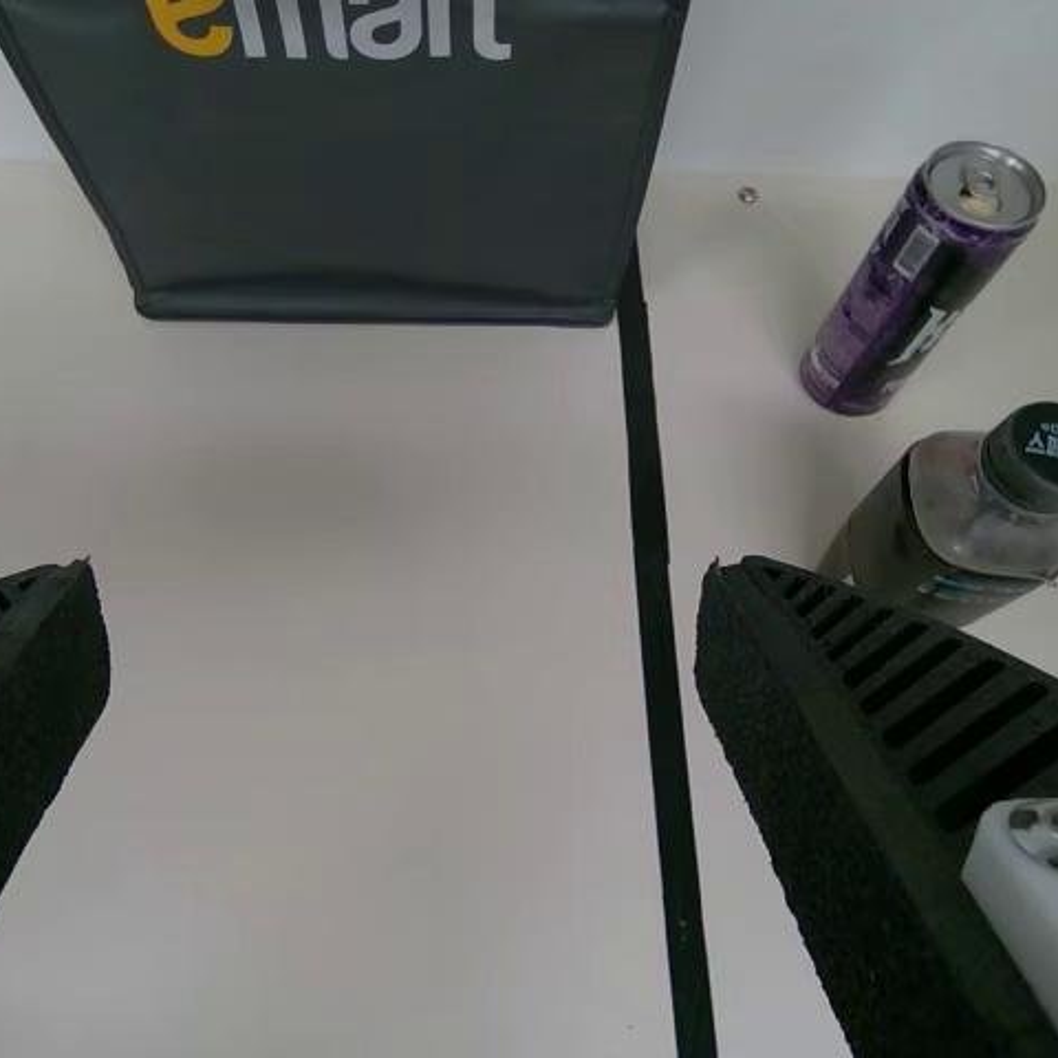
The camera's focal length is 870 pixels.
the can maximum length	15 centimeters
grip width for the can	5 centimeters
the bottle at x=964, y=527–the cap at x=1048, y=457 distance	4 centimeters
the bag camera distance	42 centimeters
